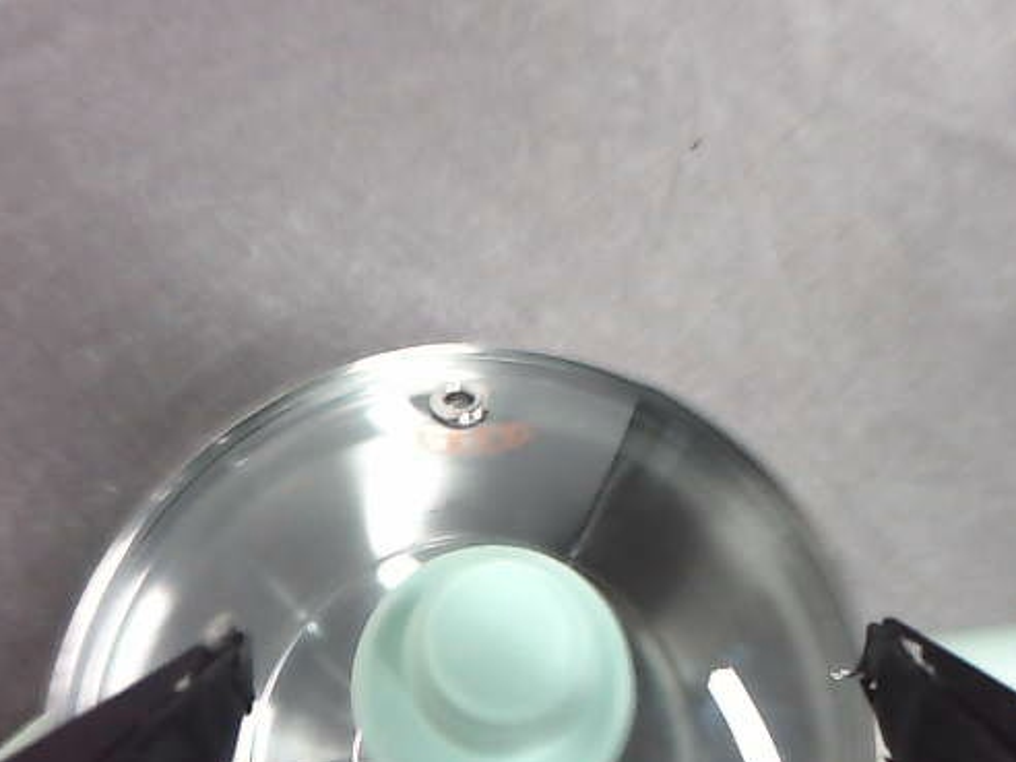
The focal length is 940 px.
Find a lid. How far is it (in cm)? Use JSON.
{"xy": [428, 484], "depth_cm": 23.0}
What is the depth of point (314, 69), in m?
0.45
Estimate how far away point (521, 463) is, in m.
0.23
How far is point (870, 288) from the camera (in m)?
0.43
